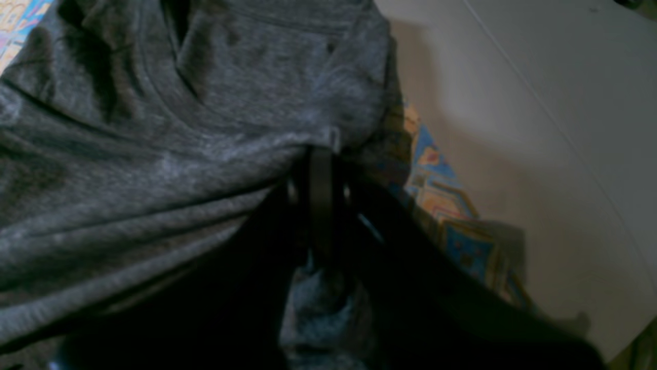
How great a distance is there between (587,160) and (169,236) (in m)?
0.264

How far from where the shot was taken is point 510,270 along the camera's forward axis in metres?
0.167

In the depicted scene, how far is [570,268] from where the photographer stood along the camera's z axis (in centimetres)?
16.7

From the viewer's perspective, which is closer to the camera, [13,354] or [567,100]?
[13,354]

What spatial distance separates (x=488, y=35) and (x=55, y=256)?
309 millimetres

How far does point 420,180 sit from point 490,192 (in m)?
0.044

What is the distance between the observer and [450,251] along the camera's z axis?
17.1 centimetres

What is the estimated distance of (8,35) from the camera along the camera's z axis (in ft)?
0.723

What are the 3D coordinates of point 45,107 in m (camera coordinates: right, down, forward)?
(-0.175, -0.048, 0.171)

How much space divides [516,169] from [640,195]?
0.261 feet

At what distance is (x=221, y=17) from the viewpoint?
19.1 centimetres

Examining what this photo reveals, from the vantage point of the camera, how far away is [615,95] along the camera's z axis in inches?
7.63

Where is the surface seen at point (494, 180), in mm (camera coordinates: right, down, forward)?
(106, -3, 181)

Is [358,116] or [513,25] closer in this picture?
[358,116]

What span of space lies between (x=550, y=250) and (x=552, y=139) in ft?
0.242

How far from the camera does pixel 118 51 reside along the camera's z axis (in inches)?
7.25

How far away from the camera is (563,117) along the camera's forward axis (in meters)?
0.190

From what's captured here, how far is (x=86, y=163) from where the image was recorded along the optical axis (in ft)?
0.543

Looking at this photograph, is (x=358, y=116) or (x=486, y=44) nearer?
(x=358, y=116)

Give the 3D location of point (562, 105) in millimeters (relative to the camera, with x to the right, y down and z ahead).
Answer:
(160, -55, 192)

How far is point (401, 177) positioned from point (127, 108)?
0.179 meters
